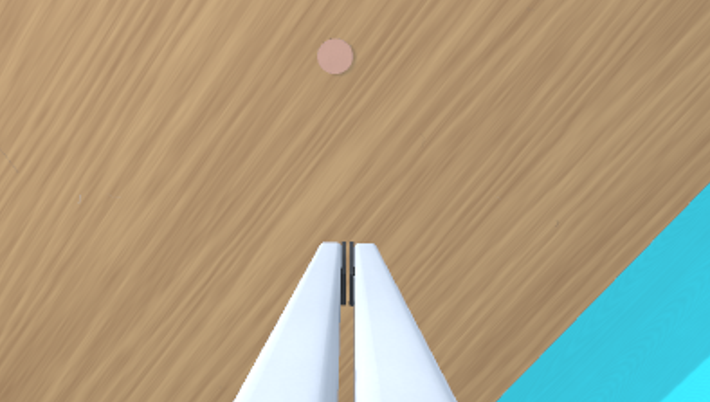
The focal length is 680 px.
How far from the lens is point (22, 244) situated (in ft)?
1.64

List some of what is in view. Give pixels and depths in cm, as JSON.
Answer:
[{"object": "coin", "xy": [334, 56], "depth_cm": 45.7}]

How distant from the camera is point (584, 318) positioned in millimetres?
913

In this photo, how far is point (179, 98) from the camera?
0.46 m

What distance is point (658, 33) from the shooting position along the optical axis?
18.36 inches

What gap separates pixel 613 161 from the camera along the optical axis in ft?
1.64

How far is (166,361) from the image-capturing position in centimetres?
54.5

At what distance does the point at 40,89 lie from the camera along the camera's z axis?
0.46 meters
